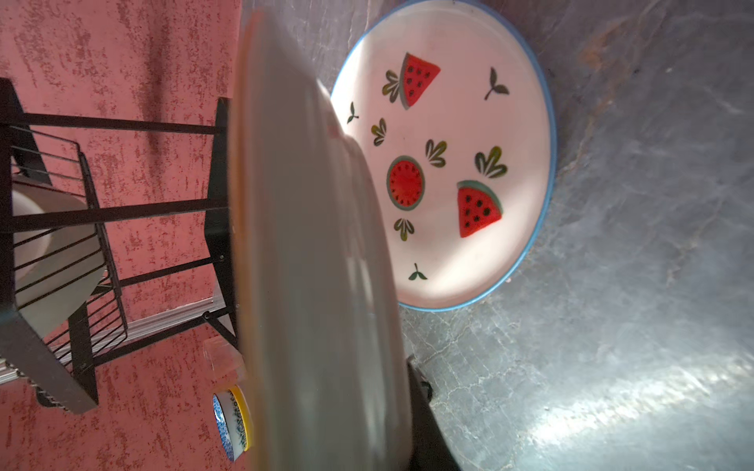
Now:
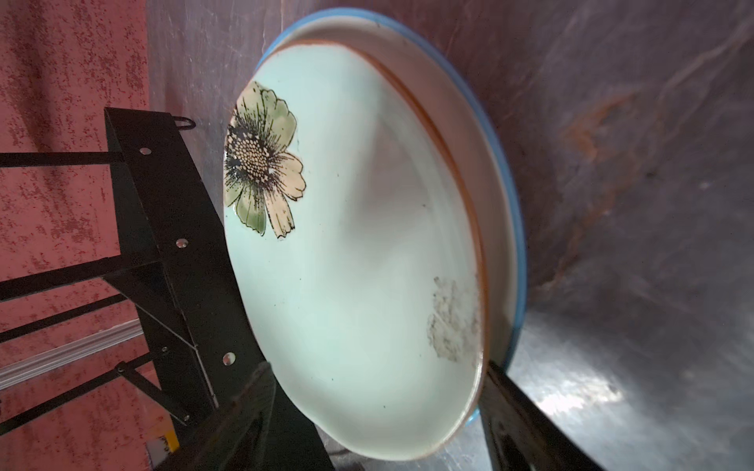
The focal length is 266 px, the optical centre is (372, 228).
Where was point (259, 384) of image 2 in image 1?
on the gripper
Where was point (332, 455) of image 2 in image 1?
hidden
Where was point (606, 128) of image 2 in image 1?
[606, 47]
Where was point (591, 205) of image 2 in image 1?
[599, 100]
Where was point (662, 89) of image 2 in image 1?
[639, 16]
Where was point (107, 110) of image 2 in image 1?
[222, 98]
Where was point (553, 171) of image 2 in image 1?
[574, 83]
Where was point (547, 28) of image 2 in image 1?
out of view
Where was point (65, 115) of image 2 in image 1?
[171, 114]
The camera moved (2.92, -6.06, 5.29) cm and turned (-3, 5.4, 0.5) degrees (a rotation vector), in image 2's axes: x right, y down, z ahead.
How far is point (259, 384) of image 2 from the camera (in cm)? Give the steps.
Same point in image 1: it moves with the camera, so can't triangulate
Depth by eye ≈ 8.8 cm
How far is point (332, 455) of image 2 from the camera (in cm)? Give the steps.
Same point in image 1: hidden, so can't triangulate
Depth by eye ≈ 23.2 cm
